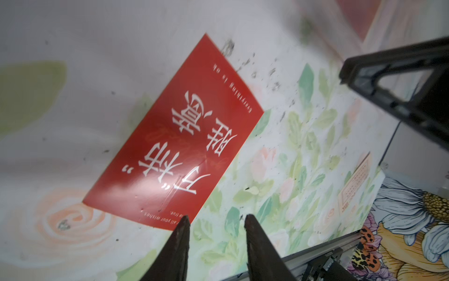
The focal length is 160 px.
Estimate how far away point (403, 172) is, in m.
0.41
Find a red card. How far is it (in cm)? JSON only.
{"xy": [156, 183], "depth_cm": 13.0}
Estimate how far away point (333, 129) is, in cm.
26.2
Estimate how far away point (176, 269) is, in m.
0.07
